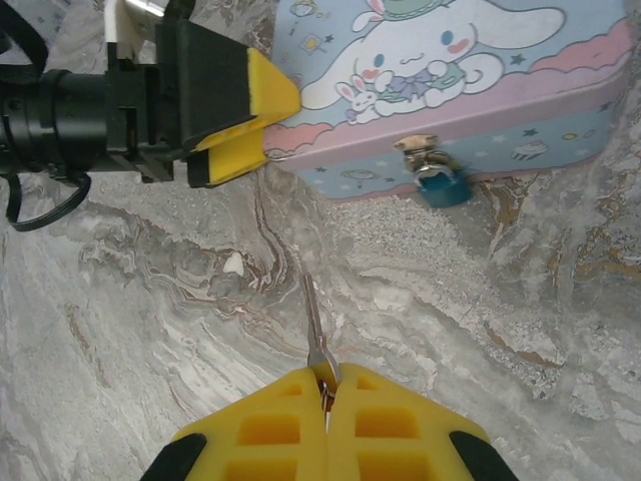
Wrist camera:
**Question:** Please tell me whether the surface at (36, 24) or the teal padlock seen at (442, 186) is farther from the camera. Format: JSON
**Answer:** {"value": "surface at (36, 24)"}

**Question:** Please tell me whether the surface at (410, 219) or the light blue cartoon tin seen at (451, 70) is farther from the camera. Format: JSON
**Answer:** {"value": "surface at (410, 219)"}

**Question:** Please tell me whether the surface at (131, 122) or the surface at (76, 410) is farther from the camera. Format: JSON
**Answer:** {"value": "surface at (76, 410)"}

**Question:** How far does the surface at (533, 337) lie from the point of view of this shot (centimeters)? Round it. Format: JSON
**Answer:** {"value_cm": 20}

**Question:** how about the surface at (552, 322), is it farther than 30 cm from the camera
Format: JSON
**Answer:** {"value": false}

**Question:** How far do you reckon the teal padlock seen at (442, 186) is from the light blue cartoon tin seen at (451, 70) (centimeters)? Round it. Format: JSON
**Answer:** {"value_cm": 6}

